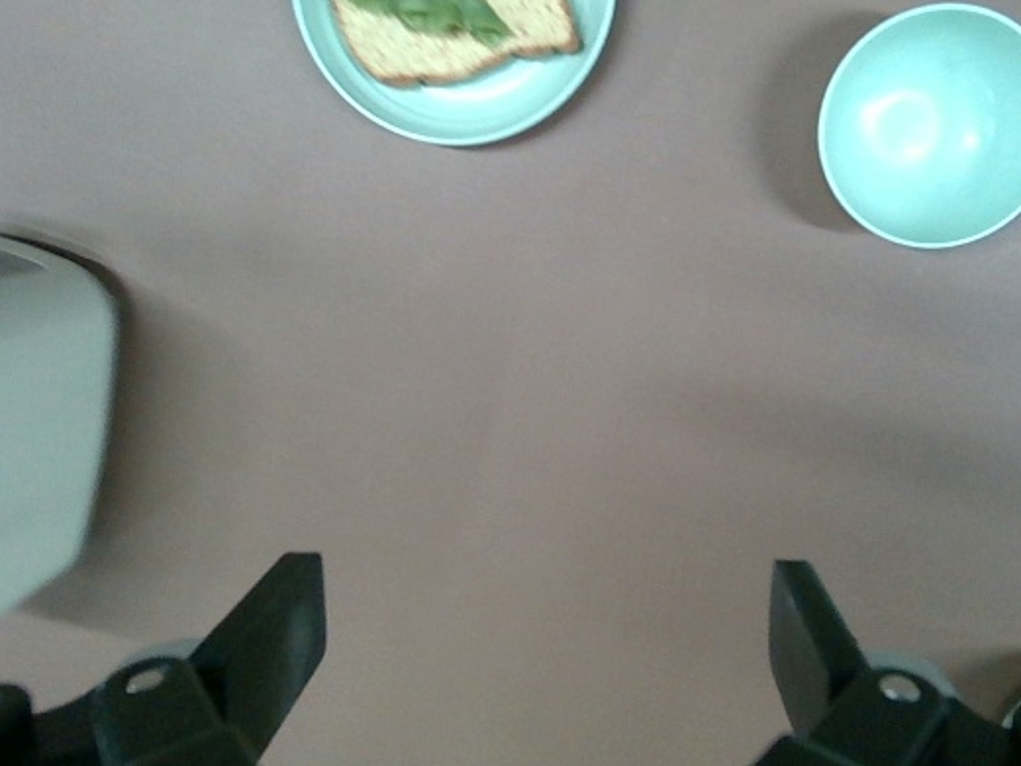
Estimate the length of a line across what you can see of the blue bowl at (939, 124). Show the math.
Physical span: about 13.5 cm
Opposite edges: (941, 4), (941, 245)
Apparent span = 245 - 4 = 241 px
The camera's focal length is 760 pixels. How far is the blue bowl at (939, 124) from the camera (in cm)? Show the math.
Distance = focal length * physical span / apparent span = 760 * 13.5 / 241 = 42.6 cm
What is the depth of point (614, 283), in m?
0.510
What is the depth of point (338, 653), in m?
0.579
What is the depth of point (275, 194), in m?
0.513
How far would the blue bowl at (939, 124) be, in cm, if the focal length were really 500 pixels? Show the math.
Distance = focal length * physical span / apparent span = 500 * 13.5 / 241 = 28.0 cm
